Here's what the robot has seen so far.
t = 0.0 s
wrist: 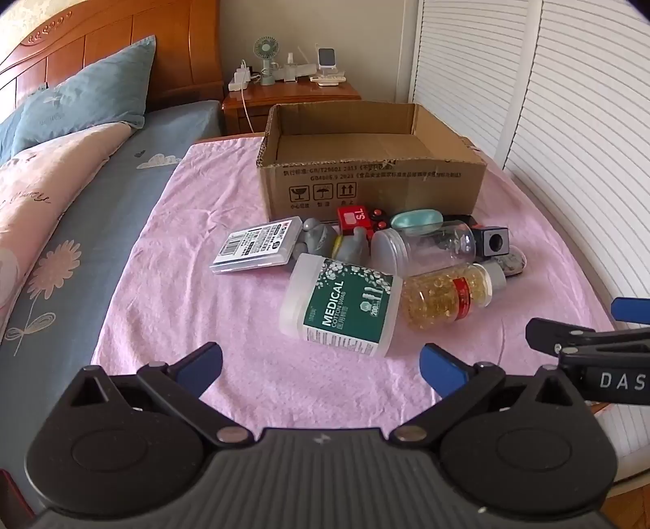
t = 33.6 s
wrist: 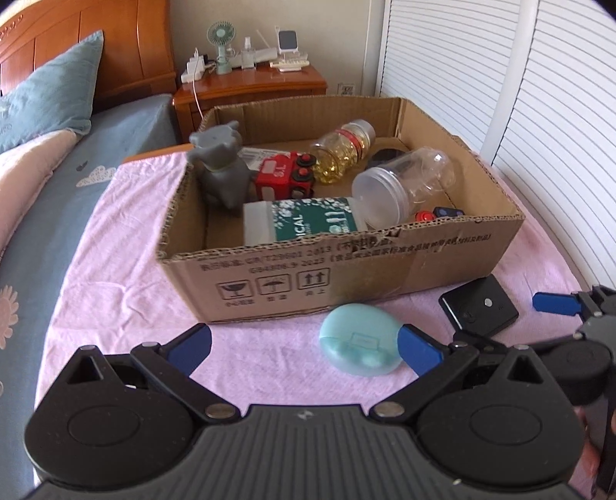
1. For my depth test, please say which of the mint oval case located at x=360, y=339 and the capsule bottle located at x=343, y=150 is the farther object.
The capsule bottle.
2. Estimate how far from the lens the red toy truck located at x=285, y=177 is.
23.6 centimeters.
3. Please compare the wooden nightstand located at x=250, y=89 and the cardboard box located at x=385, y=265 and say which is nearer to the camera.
The cardboard box.
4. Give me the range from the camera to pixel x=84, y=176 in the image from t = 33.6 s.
49.1 centimeters.
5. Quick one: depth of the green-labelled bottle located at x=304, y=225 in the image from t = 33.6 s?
18.8 centimeters.
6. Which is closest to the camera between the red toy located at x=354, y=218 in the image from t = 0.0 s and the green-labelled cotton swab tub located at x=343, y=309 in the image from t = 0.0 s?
The green-labelled cotton swab tub.
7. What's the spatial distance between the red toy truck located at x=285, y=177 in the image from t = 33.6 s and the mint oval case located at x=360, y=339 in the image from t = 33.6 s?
14.4 centimeters.
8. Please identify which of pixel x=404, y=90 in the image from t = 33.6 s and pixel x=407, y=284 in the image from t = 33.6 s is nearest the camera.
Pixel x=407, y=284 in the image from t = 33.6 s.
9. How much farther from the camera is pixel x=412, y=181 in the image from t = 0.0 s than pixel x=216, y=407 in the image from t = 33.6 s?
23.6 centimeters.
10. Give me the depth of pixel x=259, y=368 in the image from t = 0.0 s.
22.2 centimeters.
